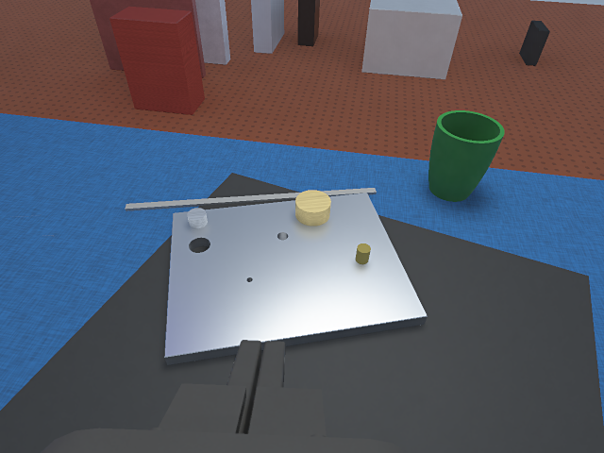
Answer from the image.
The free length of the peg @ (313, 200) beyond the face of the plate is 0.018 m.
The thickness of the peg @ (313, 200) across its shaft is 0.036 m.
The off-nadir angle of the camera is 47 degrees.
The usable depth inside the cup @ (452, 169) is 0.080 m.
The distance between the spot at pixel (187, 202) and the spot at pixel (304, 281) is 0.175 m.
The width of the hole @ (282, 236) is 0.011 m.
